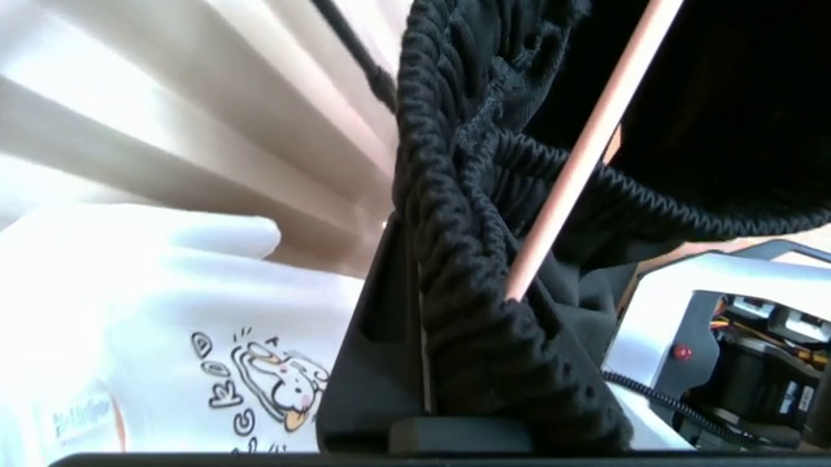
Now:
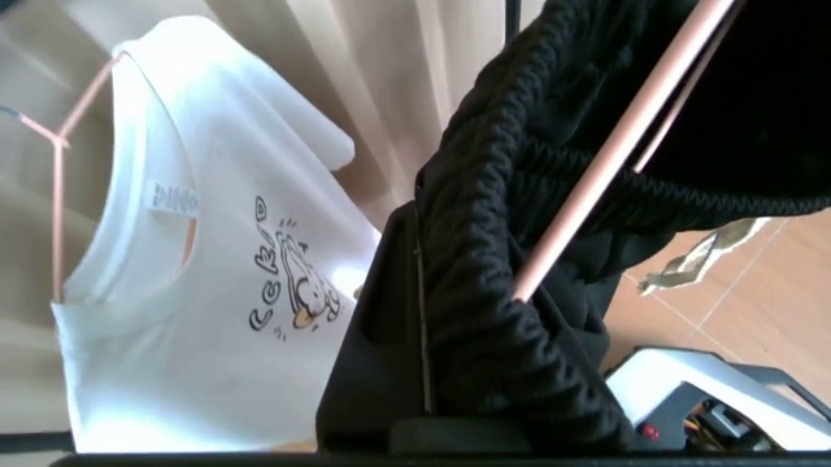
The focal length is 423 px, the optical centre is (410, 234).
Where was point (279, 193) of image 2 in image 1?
[220, 314]
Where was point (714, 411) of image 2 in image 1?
[736, 303]
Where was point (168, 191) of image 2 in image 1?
[69, 413]
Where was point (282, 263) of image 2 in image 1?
[245, 386]
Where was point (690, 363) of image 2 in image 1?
[694, 269]
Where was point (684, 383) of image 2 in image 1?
[696, 291]
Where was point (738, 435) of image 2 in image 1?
[766, 315]
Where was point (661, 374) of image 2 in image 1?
[672, 290]
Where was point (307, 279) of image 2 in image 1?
[282, 381]
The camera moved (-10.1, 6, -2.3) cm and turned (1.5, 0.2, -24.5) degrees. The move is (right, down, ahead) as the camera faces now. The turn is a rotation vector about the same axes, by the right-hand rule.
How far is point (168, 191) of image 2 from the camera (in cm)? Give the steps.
Match in image 1: (69, 413)
Lens distortion: small
Corrected for the turn = (69, 413) rotated by (-1.5, -0.2, 24.5) degrees = (18, 266)
Parallax in x = 18 - 168 = -150 px
Pixels from centre = 18 - 410 = -392 px
Depth = (focal length * move right - pixels from centre * move ahead) / parallax = (423 * (-10.1) - (-392) * (-2.3)) / (-150) = (-4272.3 - 901.6) / (-150) = -5173.9 / (-150) = 34.5 cm
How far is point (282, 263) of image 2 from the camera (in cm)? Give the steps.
Match in image 1: (245, 386)
Lens distortion: small
Corrected for the turn = (245, 386) rotated by (-1.5, -0.2, 24.5) degrees = (191, 315)
Parallax in x = 191 - 282 = -91 px
Pixels from centre = 191 - 410 = -219 px
Depth = (focal length * move right - pixels from centre * move ahead) / parallax = (423 * (-10.1) - (-219) * (-2.3)) / (-91) = (-4272.3 - 503.7) / (-91) = -4776 / (-91) = 52.5 cm
